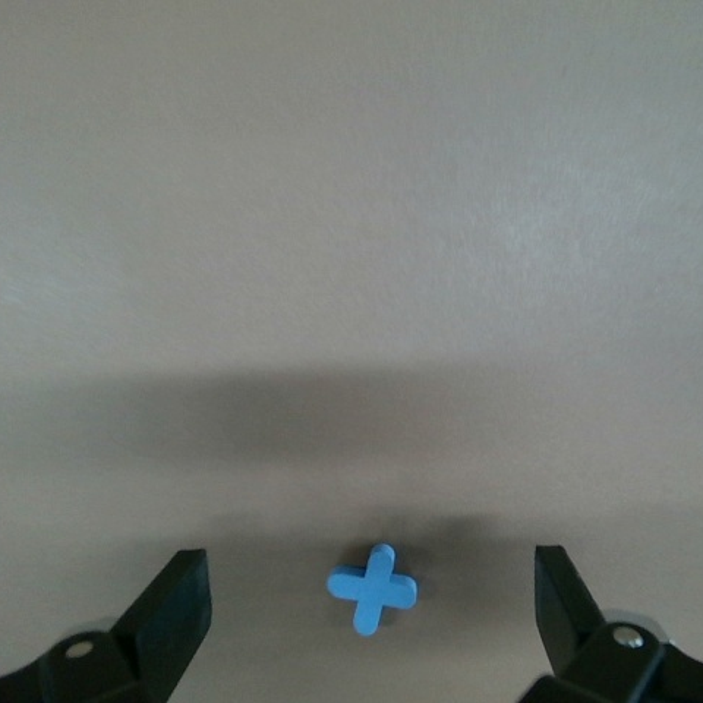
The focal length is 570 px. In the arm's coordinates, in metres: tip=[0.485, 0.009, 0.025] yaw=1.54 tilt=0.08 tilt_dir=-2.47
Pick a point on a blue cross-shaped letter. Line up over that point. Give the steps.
Blue cross-shaped letter: at (378, 589)
Where the gripper would land: (381, 523)
Error right in the picture ~ 0.000 m
Error up in the picture ~ -0.020 m
Picture right, in the arm's axes = (cos(yaw), sin(yaw)) = (cos(1.54), sin(1.54)) = (0.031, 1.000)
Picture up, in the arm's axes = (-sin(yaw), cos(yaw)) = (-1.000, 0.031)
Move = error right * picture right + error up * picture up = 0.000 * (0.031, 1.000) + (-0.020) * (-1.000, 0.031) = (0.020, -0.001) m
Goal = tip + move = (0.485, 0.009) + (0.020, -0.001) = (0.505, 0.008) m
Distance to move = sqrt(0.020**2 + (-0.001)**2) = 0.02002 m
Lined up before moving (within 0.02 m)? 0.02002 >= 0.02, so no
